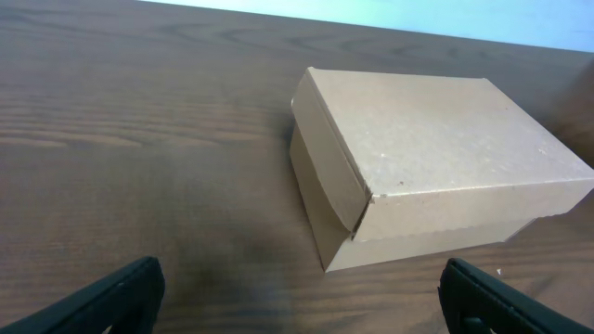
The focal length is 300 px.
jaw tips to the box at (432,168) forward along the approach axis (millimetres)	98
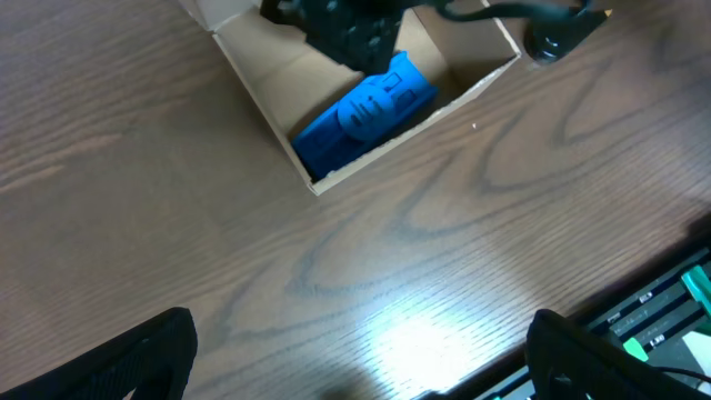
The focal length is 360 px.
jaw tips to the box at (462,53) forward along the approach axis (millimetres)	294
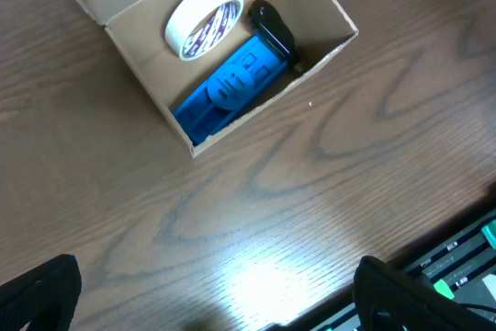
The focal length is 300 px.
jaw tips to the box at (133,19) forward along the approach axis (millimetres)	240
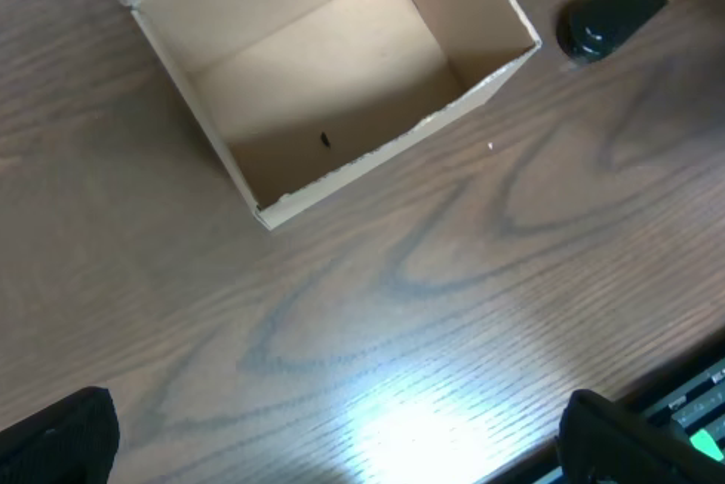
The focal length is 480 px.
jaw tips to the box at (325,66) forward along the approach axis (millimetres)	321
